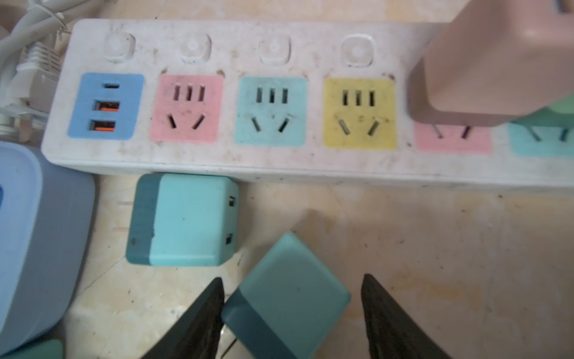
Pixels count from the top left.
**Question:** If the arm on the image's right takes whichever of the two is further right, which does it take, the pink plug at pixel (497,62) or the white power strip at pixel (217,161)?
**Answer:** the pink plug

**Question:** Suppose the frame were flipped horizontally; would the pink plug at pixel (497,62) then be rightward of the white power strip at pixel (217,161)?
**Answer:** no

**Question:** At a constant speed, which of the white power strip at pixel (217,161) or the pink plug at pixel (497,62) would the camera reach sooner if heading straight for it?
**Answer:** the pink plug

